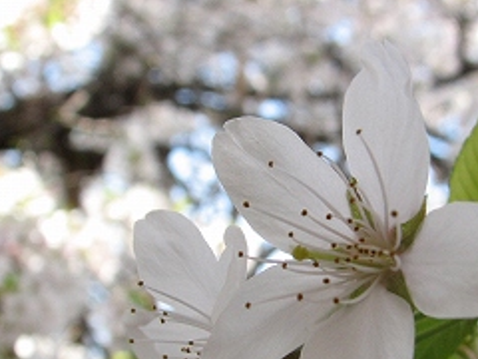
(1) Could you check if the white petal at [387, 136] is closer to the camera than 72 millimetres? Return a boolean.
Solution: false
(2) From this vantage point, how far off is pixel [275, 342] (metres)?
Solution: 0.119 metres
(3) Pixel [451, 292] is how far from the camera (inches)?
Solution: 4.5 inches
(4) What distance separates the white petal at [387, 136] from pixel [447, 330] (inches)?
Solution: 1.0 inches
